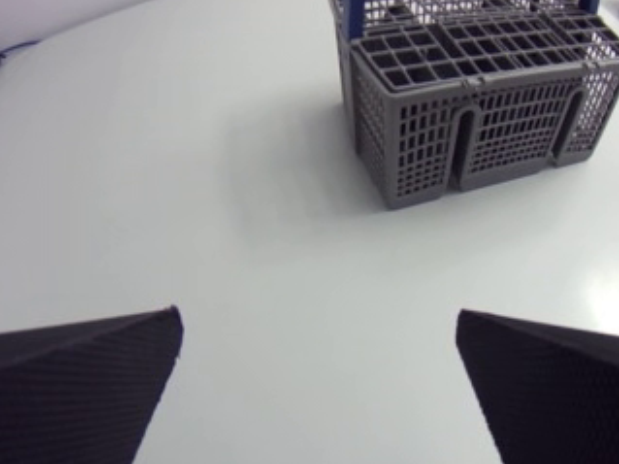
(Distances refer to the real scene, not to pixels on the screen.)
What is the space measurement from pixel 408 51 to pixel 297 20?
1.035 feet

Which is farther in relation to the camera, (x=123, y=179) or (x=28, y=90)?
(x=28, y=90)

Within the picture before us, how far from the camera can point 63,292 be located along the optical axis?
13.19 inches

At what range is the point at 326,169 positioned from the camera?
37.4 centimetres

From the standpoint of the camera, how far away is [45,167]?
42.6cm

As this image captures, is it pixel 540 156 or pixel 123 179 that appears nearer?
pixel 540 156

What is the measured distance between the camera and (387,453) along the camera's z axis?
0.244 m

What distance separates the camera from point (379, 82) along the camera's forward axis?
0.252 meters

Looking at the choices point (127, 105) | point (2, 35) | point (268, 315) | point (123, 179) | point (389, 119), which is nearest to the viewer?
point (389, 119)

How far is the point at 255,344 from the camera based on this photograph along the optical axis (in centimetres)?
29.4

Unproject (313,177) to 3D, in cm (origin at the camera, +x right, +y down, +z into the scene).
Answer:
(0.3, -4.6, 37.1)

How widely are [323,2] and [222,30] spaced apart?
0.143 m

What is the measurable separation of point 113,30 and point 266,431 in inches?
24.42

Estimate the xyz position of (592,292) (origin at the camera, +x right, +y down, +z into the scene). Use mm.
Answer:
(212, 48, 280)

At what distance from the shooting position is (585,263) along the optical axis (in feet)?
0.965

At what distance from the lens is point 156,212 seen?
1.215ft

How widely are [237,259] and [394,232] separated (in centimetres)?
12.2
